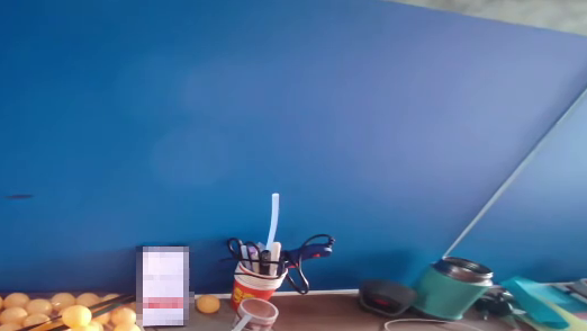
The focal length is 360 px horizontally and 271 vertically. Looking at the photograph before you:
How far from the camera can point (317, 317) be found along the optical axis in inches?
25.67

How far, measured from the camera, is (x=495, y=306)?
888 mm

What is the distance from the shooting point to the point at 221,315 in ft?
1.844

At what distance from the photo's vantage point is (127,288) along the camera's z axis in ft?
1.612

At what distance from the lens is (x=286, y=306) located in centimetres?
65.1

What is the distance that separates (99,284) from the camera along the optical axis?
18.93 inches

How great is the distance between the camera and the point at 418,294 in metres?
0.774

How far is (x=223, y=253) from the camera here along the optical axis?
56.8cm

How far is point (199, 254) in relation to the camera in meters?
0.552
